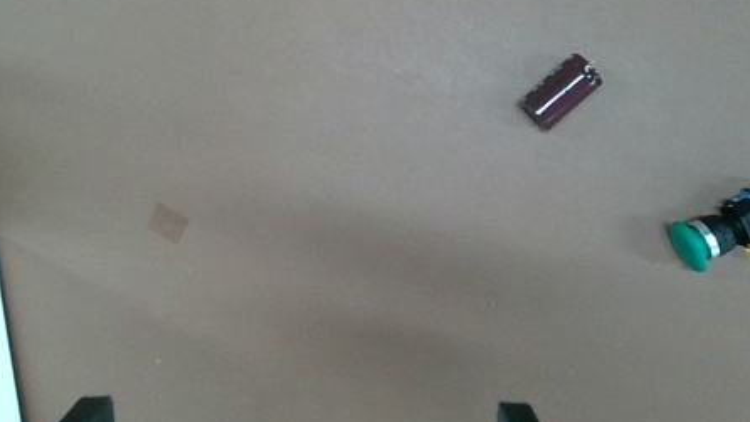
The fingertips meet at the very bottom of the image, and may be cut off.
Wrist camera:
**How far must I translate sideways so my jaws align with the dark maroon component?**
165 millimeters to the right

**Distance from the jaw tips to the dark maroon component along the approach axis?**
Roughly 297 millimeters

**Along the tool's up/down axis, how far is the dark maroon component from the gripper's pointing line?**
92 millimeters up

